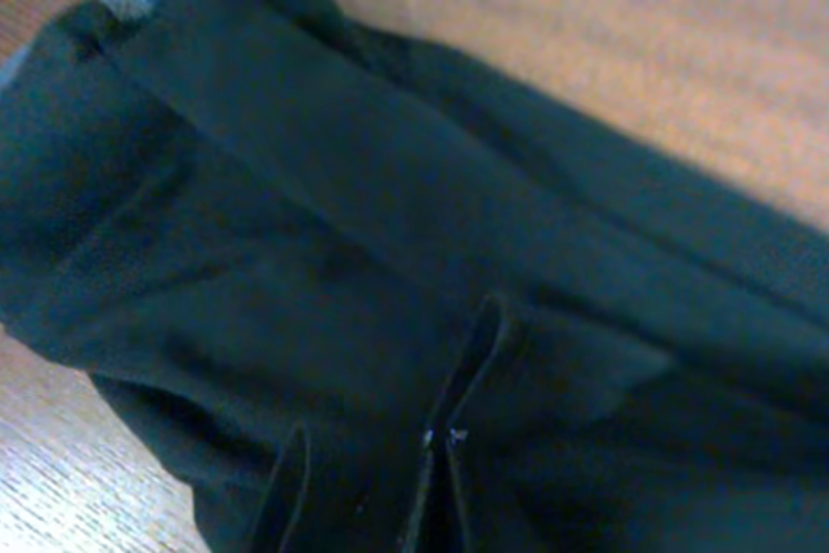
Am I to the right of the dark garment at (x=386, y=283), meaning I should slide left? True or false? true
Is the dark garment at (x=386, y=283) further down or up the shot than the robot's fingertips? up
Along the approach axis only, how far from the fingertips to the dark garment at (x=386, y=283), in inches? 3
